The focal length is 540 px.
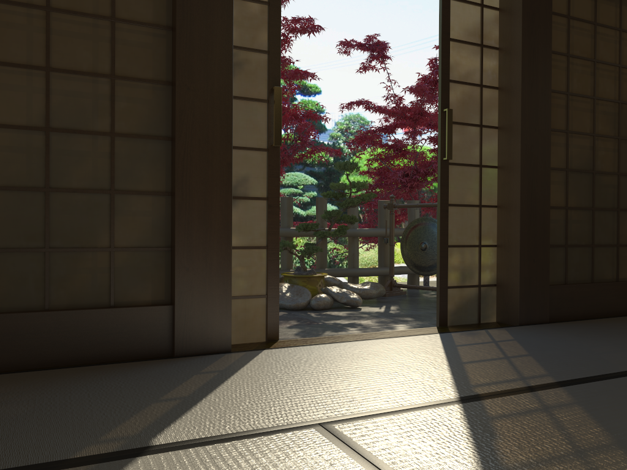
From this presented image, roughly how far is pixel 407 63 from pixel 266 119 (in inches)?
307

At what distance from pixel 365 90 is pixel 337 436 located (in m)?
8.94

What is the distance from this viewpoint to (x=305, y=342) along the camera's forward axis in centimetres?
276

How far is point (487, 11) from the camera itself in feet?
11.2

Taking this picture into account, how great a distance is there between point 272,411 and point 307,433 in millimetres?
211

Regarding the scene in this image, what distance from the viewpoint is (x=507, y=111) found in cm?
336

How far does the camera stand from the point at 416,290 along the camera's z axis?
6.10 metres

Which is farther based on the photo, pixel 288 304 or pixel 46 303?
pixel 288 304

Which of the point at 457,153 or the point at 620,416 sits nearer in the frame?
the point at 620,416

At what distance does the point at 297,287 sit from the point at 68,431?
3265 mm

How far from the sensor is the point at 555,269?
3.52 m

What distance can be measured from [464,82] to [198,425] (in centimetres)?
262

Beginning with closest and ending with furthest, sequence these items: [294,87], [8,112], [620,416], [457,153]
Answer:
[620,416]
[8,112]
[457,153]
[294,87]

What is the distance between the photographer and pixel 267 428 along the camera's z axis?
1.53m

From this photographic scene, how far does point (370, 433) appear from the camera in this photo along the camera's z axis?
4.91ft

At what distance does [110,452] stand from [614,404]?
5.06 ft

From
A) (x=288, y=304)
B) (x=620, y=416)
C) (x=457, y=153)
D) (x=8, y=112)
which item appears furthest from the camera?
(x=288, y=304)

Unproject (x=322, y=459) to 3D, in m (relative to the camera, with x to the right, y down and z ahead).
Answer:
(0.02, 0.55, 1.32)

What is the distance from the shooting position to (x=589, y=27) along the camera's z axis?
3.64 metres

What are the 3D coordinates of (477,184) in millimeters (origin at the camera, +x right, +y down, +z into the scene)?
(1024, -315, 3383)

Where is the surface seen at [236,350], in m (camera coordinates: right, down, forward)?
(-0.36, 0.55, 2.55)

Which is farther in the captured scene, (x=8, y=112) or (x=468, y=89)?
(x=468, y=89)

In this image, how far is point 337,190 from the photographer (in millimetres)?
4978
